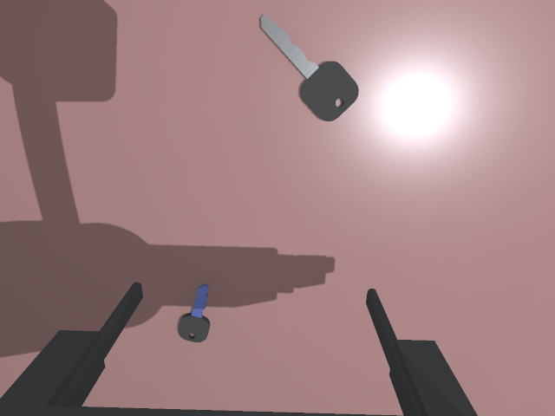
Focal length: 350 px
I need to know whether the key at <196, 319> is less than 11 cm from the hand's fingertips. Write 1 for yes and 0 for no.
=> 1
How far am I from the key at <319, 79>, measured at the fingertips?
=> about 10.6 cm
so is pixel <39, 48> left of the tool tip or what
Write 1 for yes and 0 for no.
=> 1
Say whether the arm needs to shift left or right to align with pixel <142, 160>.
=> left
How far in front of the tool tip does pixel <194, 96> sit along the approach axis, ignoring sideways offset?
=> about 3.7 cm
